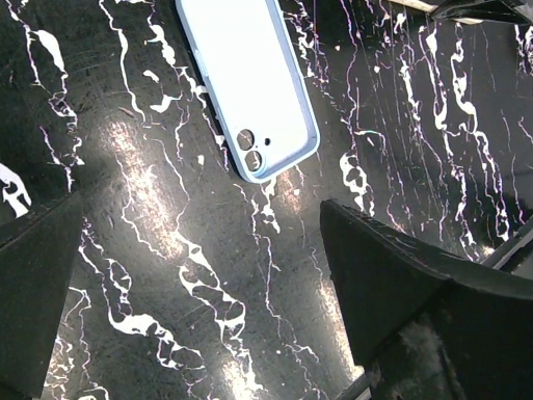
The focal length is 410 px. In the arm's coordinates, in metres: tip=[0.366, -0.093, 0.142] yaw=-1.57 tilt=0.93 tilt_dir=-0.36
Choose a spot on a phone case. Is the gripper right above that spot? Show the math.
Phone case: pixel (231, 16)
Spot straight below the gripper: (119, 180)
Error right in the image ≈ 0.078 m
Error up in the image ≈ 0.117 m
Image right, in the arm's axes = (cos(yaw), sin(yaw)) = (cos(-1.57), sin(-1.57)) = (0.001, -1.000)
Image up, in the arm's axes = (-sin(yaw), cos(yaw)) = (1.000, 0.001)
Move = error right · image right + error up · image up = 0.078 · (0.001, -1.000) + 0.117 · (1.000, 0.001) = (0.117, -0.078) m
New position = tip + move = (0.366, -0.093) + (0.117, -0.078) = (0.483, -0.171) m
Distance to move = √(0.117² + (-0.078)²) = 0.141 m
Lined up (within 0.02 m)? 0.141 ≥ 0.02, so no
